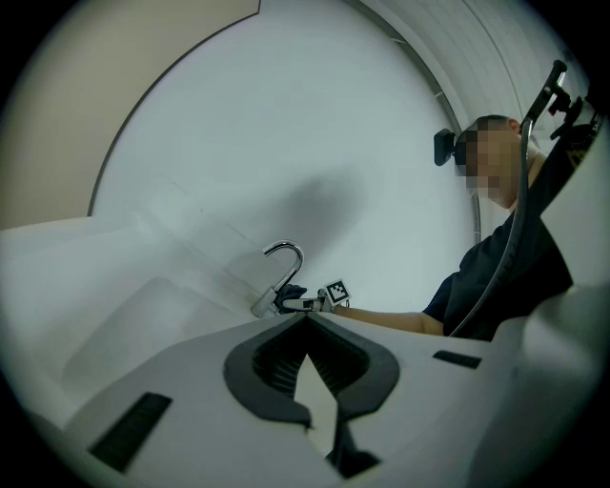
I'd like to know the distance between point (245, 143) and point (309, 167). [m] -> approx. 0.222 m
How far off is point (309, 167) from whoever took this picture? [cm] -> approx. 45.8 cm
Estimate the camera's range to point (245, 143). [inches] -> approx. 14.9 in
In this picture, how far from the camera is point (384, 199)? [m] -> approx. 0.591 m
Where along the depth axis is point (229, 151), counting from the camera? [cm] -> approx. 36.8 cm
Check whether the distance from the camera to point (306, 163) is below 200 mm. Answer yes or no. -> no
